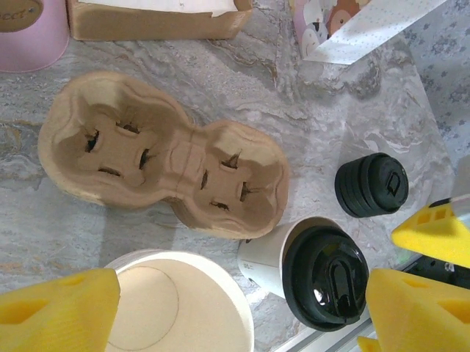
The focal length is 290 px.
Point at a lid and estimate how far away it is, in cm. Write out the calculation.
Pixel: (325, 270)
Edge pixels: (325, 226), (325, 331)
Size in the image = 331 - 226 = 105 px
Actual size ~ 8.6 cm
Depth = focal length * actual size / size in the image = 290 * 8.6 / 105 = 23.8 cm
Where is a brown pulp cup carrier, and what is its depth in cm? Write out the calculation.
Pixel: (120, 144)
Edge pixels: (48, 114), (284, 208)
Size in the image = sqrt((284 - 48)**2 + (208 - 114)**2) = 254 px
Actual size ~ 21.2 cm
Depth = focal length * actual size / size in the image = 290 * 21.2 / 254 = 24.2 cm
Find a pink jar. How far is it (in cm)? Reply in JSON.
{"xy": [34, 37], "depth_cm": 24.4}
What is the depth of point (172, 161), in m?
0.25
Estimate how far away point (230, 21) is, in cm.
35.8
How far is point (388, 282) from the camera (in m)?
0.08
